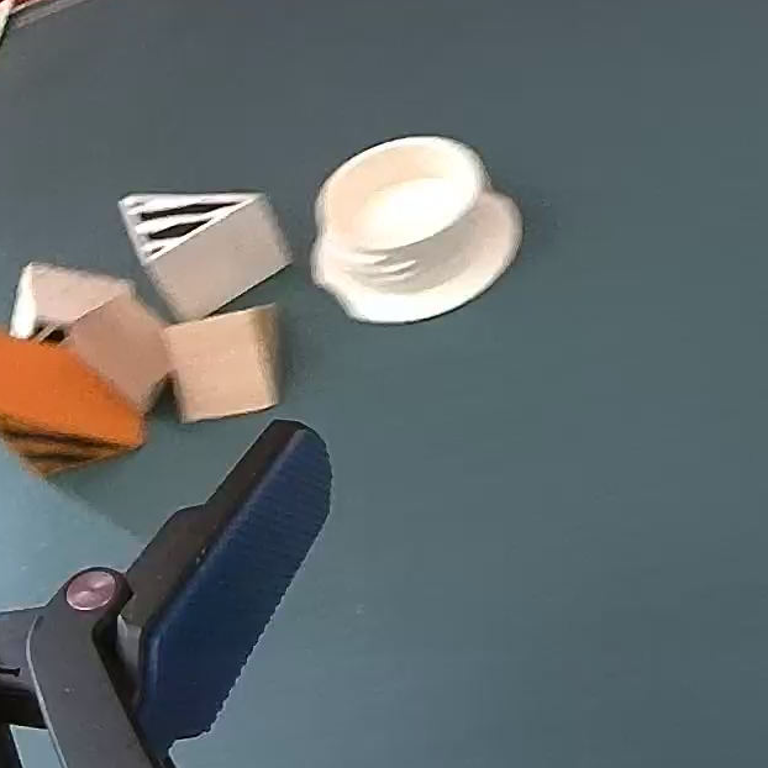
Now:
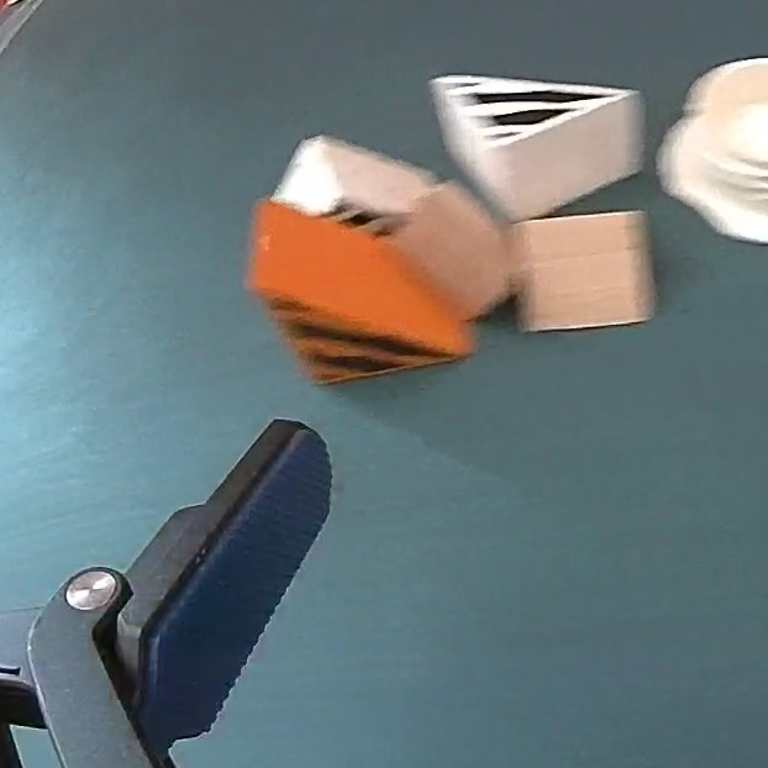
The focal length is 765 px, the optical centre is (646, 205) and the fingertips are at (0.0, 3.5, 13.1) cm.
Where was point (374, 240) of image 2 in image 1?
[62, 353]
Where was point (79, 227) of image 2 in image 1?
out of view
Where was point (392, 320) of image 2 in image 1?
[74, 421]
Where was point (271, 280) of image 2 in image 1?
out of view
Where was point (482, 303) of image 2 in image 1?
[145, 400]
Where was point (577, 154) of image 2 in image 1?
[221, 259]
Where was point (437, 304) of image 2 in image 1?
[113, 404]
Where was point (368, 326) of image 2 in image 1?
[55, 428]
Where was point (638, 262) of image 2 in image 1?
[264, 354]
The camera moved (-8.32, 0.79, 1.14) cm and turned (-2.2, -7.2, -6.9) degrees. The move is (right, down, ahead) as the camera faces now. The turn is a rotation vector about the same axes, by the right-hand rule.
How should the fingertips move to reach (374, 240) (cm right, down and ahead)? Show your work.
In image 1: (62, 353)
Lens distortion: too large to triangulate
Depth by eye ≈ 18.3 cm
Right of the camera ≈ -6.8 cm
Down from the camera ≈ 0.9 cm
From the fingertips = (right, down, depth) - fingertips = (-6.8, 0.9, 18.3) - (0.0, 3.5, 13.1) = (-6.8, -2.6, 5.2) cm
Between the fingers? no
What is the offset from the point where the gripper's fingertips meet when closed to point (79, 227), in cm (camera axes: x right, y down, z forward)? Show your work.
In image 1: out of view, so can't triangulate
Depth by eye ≈ 21.9 cm
Right of the camera ≈ -20.4 cm
Down from the camera ≈ 0.8 cm
From the fingertips = (right, down, depth) - fingertips = (-20.4, 0.8, 21.9) - (0.0, 3.5, 13.1) = (-20.4, -2.7, 8.8) cm
Between the fingers? no
